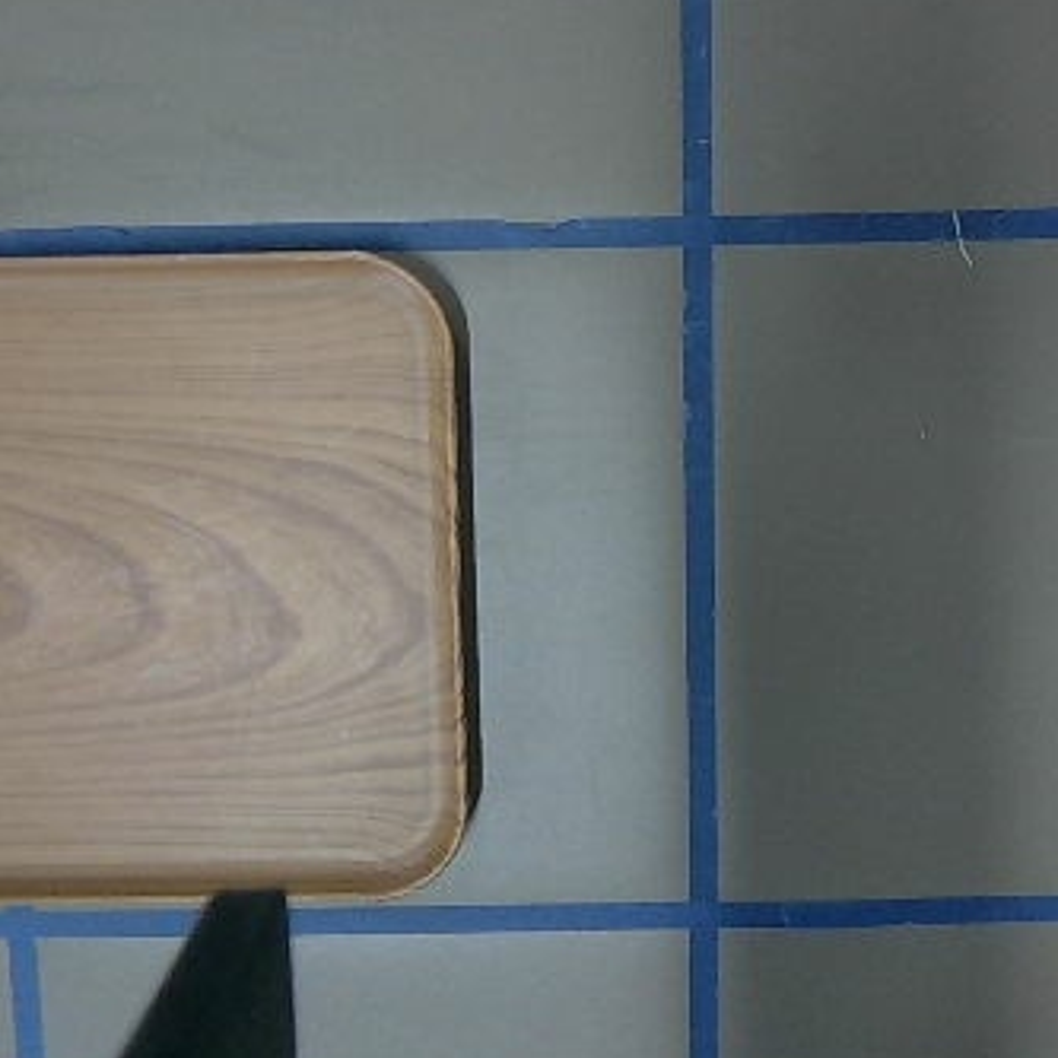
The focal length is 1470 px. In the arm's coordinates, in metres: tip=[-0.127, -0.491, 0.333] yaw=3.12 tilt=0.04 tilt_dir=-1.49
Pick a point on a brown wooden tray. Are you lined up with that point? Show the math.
Brown wooden tray: pixel (17, 579)
Spot straight below the gripper: (664, 489)
Gap right in the image ≈ -0.222 m
Gap up in the image ≈ -0.026 m
Image right, in the arm's axes = (cos(yaw), sin(yaw)) = (cos(3.12), sin(3.12)) = (-1.000, 0.022)
Image up, in the arm's axes = (-sin(yaw), cos(yaw)) = (-0.022, -1.000)
Move = gap right * image right + gap up * image up = -0.222 * (-1.000, 0.022) + (-0.026) * (-0.022, -1.000) = (0.223, 0.021) m
New position = tip + move = (-0.127, -0.491) + (0.223, 0.021) = (0.096, -0.470) m
Distance to move = sqrt(0.223^2 + 0.021^2) = 0.224 m
Lined up (within 0.02 m)? 0.224 >= 0.02, so no
